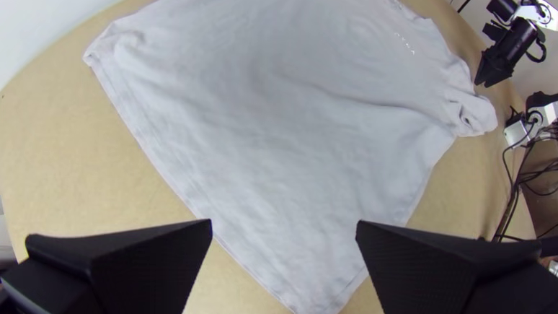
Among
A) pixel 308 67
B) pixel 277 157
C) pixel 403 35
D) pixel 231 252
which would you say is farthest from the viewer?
pixel 403 35

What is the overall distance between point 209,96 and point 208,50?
0.263 feet

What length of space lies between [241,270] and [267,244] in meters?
0.040

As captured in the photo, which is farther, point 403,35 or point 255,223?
point 403,35

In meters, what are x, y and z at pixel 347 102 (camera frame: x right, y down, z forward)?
(0.096, -0.077, 0.338)

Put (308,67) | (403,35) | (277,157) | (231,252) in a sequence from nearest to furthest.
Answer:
(231,252) → (277,157) → (308,67) → (403,35)

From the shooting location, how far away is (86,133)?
0.256 metres

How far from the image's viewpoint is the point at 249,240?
0.256 m

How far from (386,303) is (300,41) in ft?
1.217

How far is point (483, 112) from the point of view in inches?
14.97

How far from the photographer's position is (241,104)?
0.307m

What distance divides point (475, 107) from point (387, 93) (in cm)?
23.6

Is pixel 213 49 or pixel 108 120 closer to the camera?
pixel 108 120

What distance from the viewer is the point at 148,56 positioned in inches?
12.09

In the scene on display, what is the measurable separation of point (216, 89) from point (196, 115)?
4.5 cm

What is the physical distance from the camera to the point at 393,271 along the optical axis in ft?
0.240

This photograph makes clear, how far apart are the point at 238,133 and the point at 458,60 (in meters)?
0.548

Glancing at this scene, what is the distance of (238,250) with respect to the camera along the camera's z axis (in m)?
0.251

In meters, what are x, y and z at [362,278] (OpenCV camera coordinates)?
(0.099, 0.146, 0.261)

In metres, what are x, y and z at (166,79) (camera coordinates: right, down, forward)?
(-0.151, -0.105, 0.300)

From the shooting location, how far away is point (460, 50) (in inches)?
18.86

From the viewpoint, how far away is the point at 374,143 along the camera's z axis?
0.324 m

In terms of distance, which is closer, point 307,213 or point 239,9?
point 307,213
